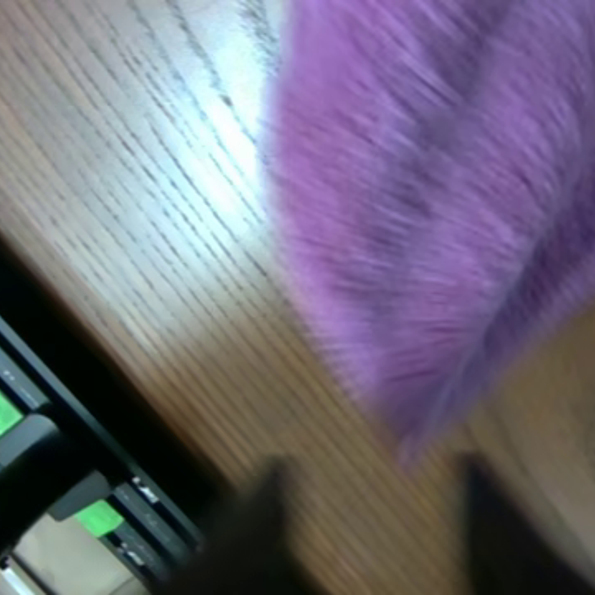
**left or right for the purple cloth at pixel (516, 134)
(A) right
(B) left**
A

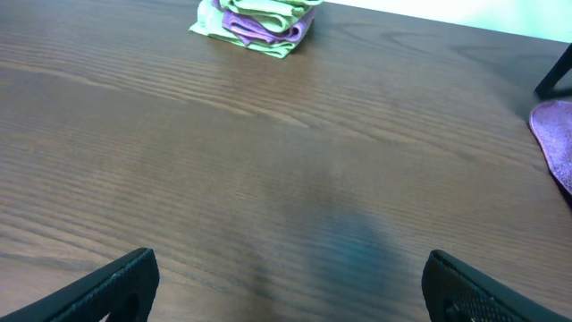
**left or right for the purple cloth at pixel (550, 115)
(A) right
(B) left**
A

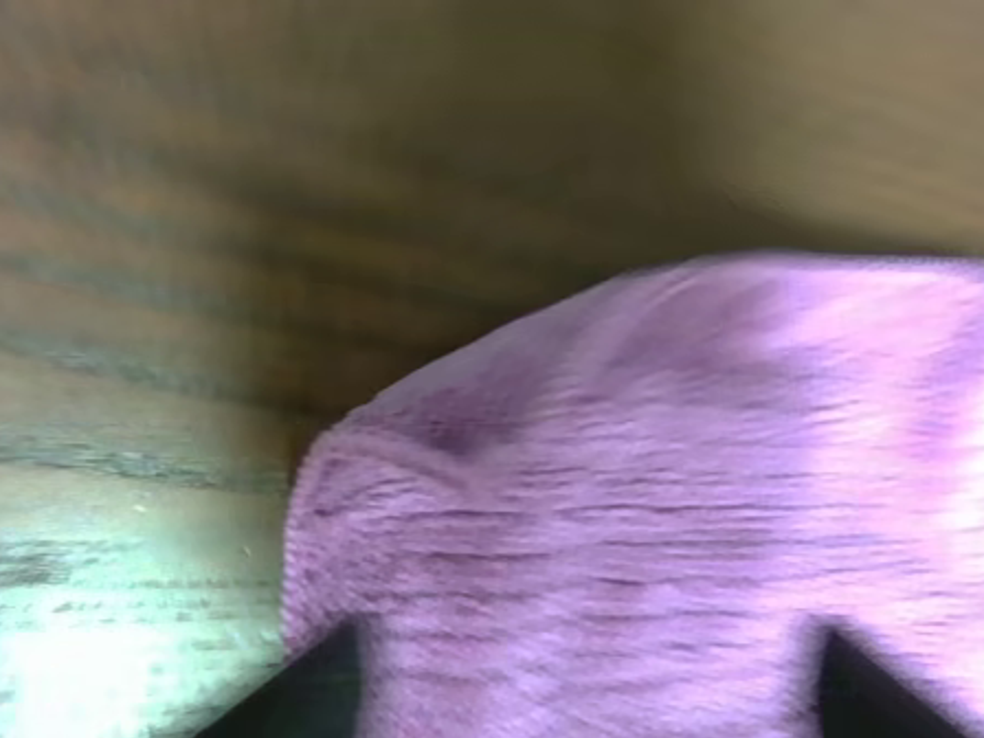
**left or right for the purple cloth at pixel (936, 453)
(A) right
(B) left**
A

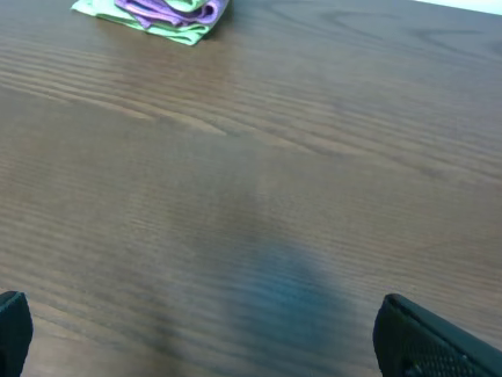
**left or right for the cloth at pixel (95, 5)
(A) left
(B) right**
A

